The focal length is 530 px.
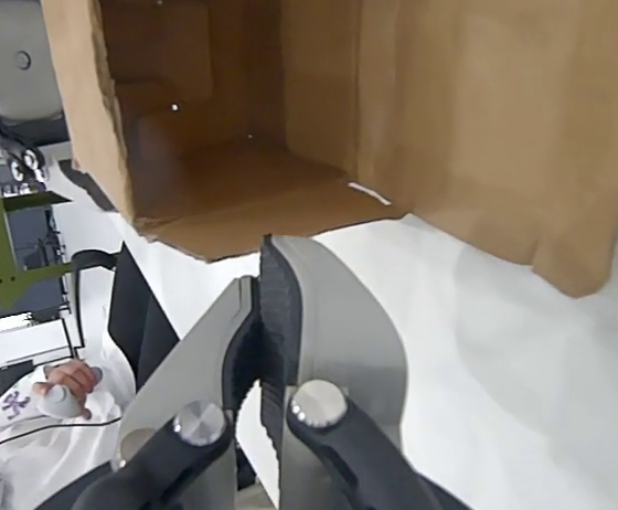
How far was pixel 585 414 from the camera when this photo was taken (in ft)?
0.42

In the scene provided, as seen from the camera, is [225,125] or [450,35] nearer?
[450,35]

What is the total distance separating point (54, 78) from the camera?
255 millimetres

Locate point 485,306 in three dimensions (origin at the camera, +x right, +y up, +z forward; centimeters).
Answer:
(4.9, -1.4, 14.9)

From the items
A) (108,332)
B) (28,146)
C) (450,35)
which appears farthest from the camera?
(108,332)

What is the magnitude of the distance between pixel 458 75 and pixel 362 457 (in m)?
0.10

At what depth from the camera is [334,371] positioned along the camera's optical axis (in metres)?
0.09

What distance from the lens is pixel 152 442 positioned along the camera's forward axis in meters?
0.08

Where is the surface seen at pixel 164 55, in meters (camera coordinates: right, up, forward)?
(-0.055, 0.077, 0.200)

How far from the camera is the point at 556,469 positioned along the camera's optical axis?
13.9cm

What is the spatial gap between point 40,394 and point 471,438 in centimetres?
93.8

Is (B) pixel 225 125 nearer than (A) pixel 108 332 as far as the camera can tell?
Yes

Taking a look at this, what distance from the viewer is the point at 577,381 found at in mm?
127

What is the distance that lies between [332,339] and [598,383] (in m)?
0.07

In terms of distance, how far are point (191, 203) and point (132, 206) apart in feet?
0.06

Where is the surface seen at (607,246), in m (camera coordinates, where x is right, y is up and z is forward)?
(0.061, 0.002, 0.109)

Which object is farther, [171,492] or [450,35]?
[450,35]

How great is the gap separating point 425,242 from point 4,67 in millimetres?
209

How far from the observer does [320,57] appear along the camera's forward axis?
0.18 metres

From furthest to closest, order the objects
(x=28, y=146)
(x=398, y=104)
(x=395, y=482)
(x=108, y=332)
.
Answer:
(x=108, y=332) → (x=28, y=146) → (x=398, y=104) → (x=395, y=482)

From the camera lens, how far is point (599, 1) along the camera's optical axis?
0.331 feet

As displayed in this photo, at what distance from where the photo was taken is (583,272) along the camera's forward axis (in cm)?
11.4

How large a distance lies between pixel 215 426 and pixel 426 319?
0.350 ft
